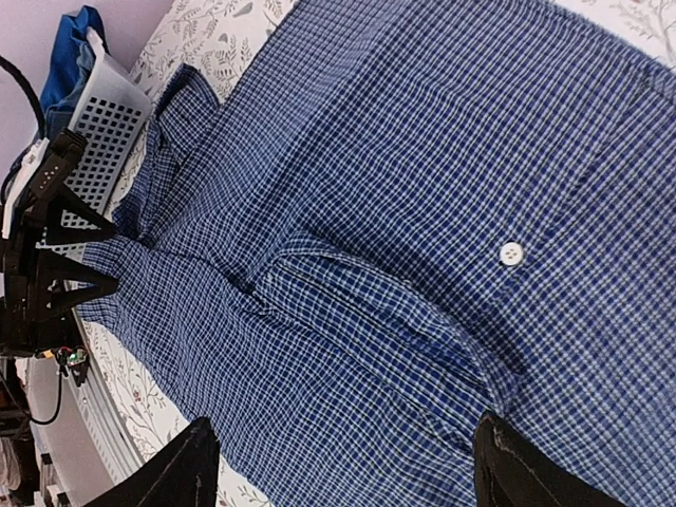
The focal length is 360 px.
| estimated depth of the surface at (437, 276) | 202 mm |
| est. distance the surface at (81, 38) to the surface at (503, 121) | 522 mm |
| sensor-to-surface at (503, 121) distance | 192 mm |
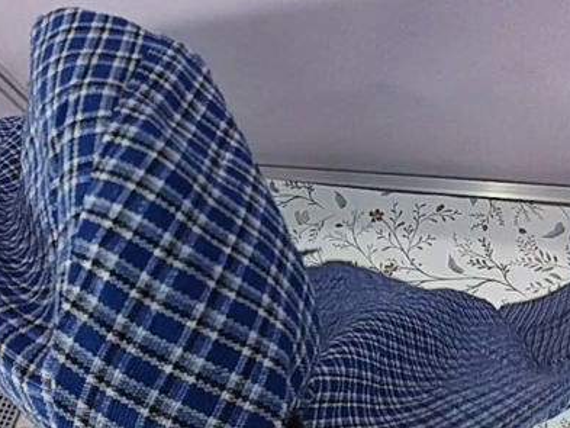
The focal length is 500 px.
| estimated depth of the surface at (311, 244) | 621 mm |
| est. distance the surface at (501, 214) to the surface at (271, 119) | 305 mm |
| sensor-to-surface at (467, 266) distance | 516 mm |
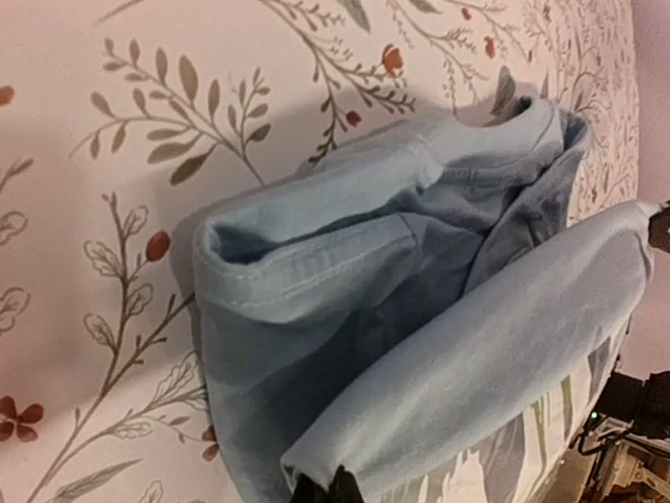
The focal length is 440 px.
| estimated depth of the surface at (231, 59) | 108 mm |
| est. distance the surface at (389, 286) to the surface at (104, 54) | 109 mm |
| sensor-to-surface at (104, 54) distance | 85 mm |
